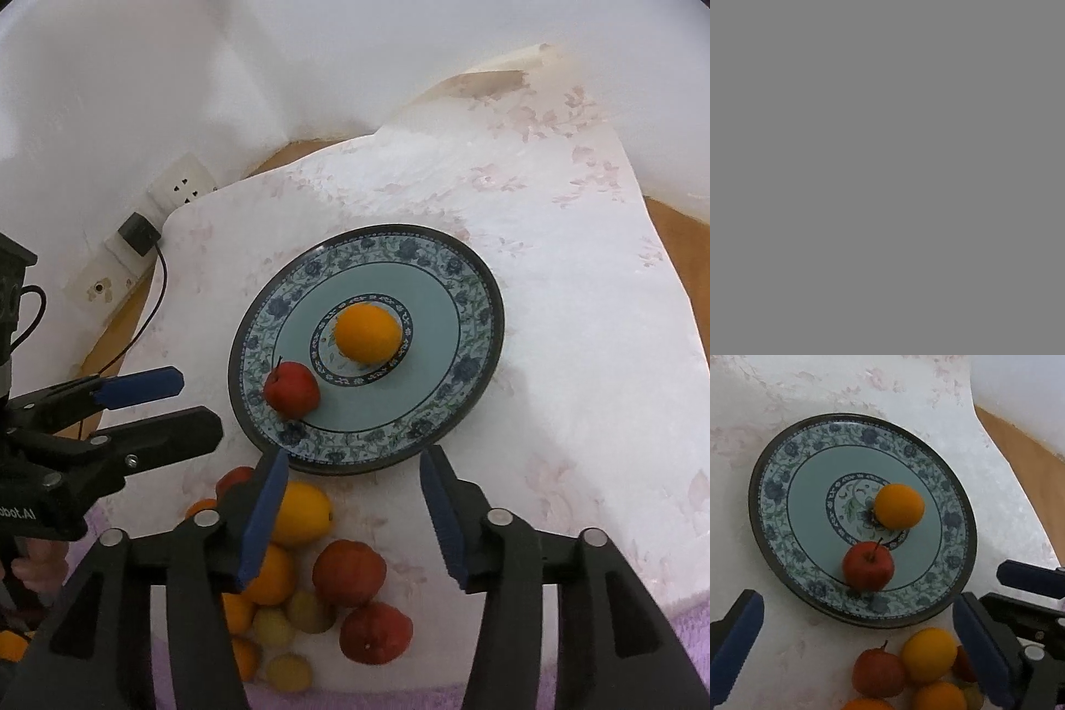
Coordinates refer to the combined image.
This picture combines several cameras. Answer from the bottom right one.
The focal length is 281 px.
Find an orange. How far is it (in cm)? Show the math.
Location: (898, 506)
Opposite edges: (875, 496), (921, 519)
Span in the image = sqrt((921 - 875)^2 + (519 - 496)^2) = 51 px
Actual span: about 3.7 cm
Depth = focal length * actual span / span in the image = 281 * 3.7 / 51 = 20.4 cm
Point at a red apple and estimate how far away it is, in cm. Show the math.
Location: (867, 565)
Opposite edges: (842, 568), (894, 565)
Span in the image = sqrt((894 - 842)^2 + (568 - 565)^2) = 52 px
Actual span: about 3.1 cm
Depth = focal length * actual span / span in the image = 281 * 3.1 / 52 = 16.8 cm
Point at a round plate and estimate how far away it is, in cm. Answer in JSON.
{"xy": [777, 463], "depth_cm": 19.6}
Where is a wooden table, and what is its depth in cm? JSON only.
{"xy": [1042, 463], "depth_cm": 37.5}
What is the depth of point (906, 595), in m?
0.186
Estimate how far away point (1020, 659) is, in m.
0.066
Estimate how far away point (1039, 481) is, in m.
0.344
